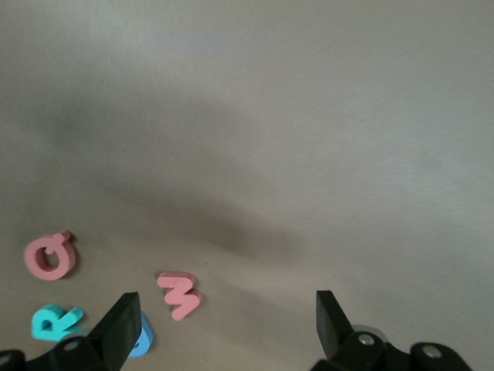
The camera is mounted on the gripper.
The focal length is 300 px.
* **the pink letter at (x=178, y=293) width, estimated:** 2.3 cm.
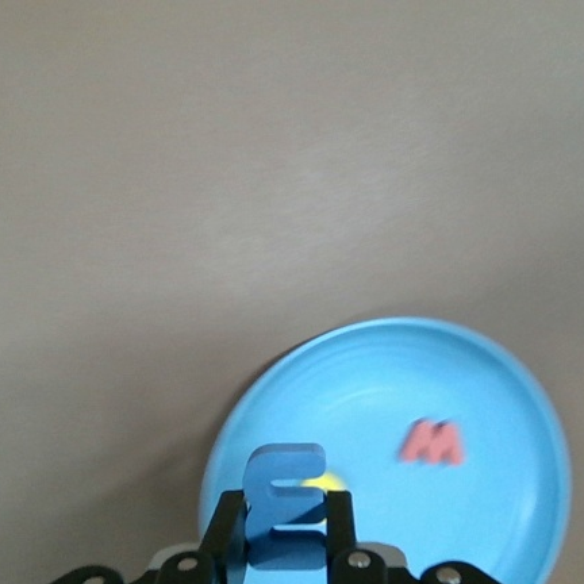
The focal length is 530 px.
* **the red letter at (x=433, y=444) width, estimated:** 2.9 cm.
